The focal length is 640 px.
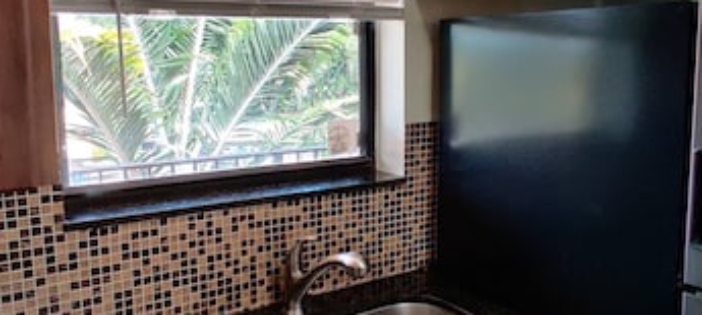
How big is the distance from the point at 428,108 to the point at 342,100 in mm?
243

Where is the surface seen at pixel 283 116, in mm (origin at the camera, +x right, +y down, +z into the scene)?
(-183, -112, 1728)

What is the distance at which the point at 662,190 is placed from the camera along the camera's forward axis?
4.10 ft

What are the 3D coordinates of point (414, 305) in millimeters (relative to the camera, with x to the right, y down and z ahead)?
(162, 382, 1657)

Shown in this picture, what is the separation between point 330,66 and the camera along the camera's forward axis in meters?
1.78

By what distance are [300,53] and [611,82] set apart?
80 cm

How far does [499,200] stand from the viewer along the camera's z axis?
5.31ft

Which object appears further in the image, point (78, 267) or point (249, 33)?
point (249, 33)

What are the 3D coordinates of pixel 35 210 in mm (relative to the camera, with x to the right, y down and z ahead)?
(-622, 103, 1254)

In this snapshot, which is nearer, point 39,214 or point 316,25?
point 39,214

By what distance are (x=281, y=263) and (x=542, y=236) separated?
0.63 meters

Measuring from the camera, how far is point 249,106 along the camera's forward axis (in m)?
1.67

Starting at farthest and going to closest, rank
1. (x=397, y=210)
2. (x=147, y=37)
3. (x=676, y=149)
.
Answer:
(x=397, y=210) > (x=147, y=37) > (x=676, y=149)

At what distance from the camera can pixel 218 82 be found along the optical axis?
5.30ft

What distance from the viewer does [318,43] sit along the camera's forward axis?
1740mm

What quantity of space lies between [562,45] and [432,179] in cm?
58

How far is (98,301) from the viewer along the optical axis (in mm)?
1349

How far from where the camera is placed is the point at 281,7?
149cm

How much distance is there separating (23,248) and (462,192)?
1.07 m

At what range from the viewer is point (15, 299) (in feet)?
4.13

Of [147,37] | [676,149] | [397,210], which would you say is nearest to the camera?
[676,149]

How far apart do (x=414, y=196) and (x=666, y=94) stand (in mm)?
765
